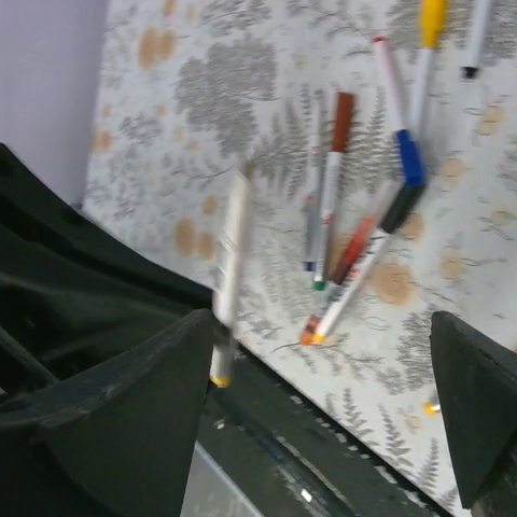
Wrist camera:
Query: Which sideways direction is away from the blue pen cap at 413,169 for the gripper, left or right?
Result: left
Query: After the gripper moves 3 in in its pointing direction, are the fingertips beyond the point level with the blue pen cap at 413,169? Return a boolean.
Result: false
